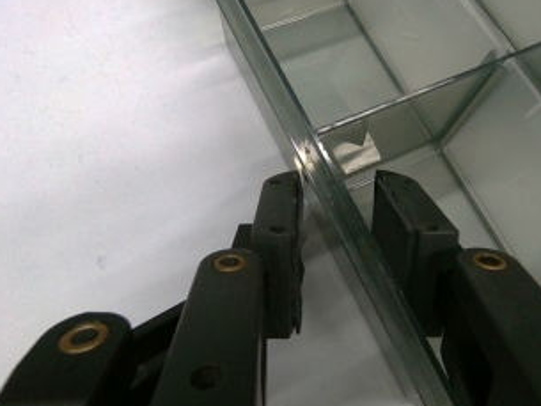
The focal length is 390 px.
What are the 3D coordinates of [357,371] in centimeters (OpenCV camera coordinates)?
(2.3, 4.5, 9.9)

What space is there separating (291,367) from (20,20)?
0.470ft

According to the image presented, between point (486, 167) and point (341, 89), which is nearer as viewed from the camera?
point (486, 167)

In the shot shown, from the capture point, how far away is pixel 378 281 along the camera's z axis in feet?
0.21

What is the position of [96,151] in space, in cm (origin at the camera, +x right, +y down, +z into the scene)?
(-5.2, -1.6, 12.3)

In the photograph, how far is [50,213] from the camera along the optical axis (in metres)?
0.12

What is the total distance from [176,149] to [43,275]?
1.97 inches

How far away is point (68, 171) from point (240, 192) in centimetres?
5.1

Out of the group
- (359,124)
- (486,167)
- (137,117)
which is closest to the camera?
(359,124)

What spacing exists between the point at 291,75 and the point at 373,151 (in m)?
0.04

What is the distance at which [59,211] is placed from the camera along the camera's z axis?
11.7cm

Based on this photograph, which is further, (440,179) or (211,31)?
(211,31)

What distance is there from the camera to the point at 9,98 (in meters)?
0.13

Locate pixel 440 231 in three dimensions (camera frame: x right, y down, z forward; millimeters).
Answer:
(32, 5, 70)

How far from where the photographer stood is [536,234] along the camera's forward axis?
0.09 metres

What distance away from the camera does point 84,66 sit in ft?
0.44

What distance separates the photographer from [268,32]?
13.6 centimetres

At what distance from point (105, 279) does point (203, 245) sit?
2.7 cm

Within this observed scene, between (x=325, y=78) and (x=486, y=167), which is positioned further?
(x=325, y=78)

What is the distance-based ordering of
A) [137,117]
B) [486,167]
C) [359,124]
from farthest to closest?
1. [137,117]
2. [486,167]
3. [359,124]

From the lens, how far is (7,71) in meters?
0.13

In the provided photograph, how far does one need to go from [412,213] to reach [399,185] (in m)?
0.01

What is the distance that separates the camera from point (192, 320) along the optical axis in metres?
0.06
